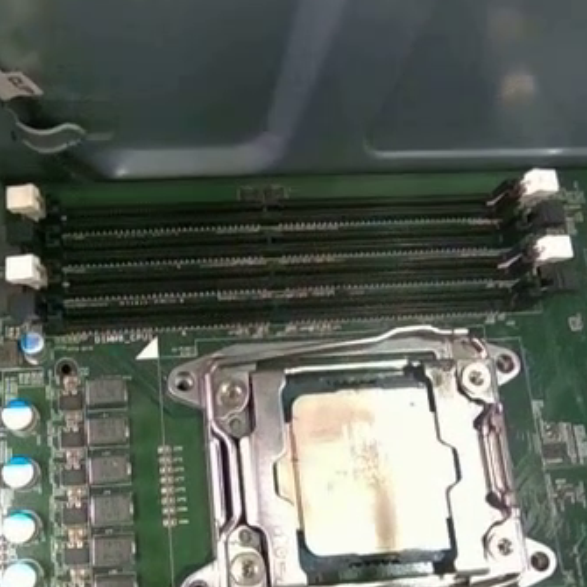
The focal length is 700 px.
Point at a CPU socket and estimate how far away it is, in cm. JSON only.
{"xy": [360, 461], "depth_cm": 18.7}
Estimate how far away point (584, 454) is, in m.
0.201
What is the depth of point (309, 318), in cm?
20.3
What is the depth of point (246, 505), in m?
0.185
